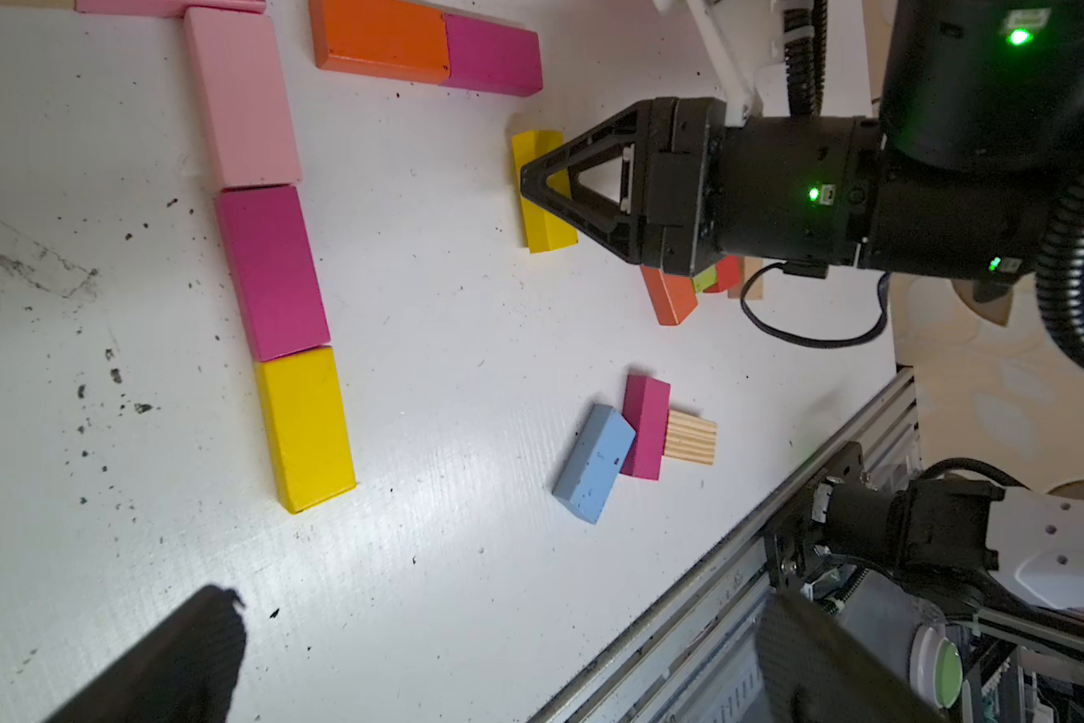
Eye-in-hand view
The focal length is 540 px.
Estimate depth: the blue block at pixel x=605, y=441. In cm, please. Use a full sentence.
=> From the viewpoint of this photo, the blue block at pixel x=605, y=441 is 31.8 centimetres away.
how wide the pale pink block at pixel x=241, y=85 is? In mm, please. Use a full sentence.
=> Side to side, the width of the pale pink block at pixel x=241, y=85 is about 31 millimetres.
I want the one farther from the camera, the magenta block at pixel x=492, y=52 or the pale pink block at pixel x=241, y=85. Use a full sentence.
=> Between the magenta block at pixel x=492, y=52 and the pale pink block at pixel x=241, y=85, the one lying at greater depth is the magenta block.
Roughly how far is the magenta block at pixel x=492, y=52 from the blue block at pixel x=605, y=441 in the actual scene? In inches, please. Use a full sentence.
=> The distance separating the magenta block at pixel x=492, y=52 and the blue block at pixel x=605, y=441 is roughly 8.3 inches.
